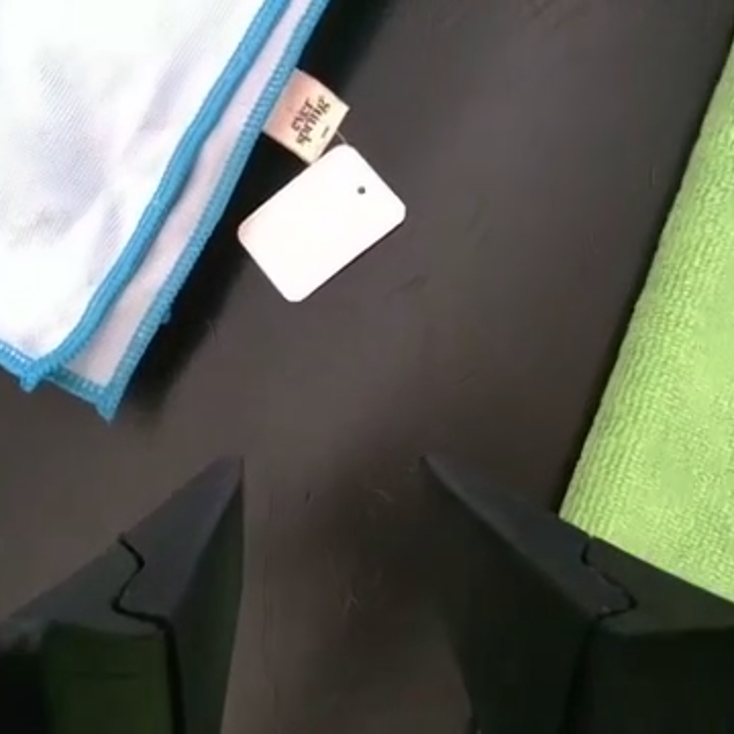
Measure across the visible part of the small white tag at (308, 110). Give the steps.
Actual span ≈ 2.5 cm
Edges: (285, 145), (325, 86)
Apparent span = sqrt((325 - 285)^2 + (145 - 86)^2) = 71 px
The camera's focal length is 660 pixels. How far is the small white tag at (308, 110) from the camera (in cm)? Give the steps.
Depth = focal length * actual span / apparent span = 660 * 2.5 / 71 = 23.2 cm
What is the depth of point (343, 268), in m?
0.225
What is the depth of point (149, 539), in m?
0.075
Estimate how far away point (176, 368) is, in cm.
22.9
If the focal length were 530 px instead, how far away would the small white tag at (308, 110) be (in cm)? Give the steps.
Depth = focal length * actual span / apparent span = 530 * 2.5 / 71 = 18.7 cm
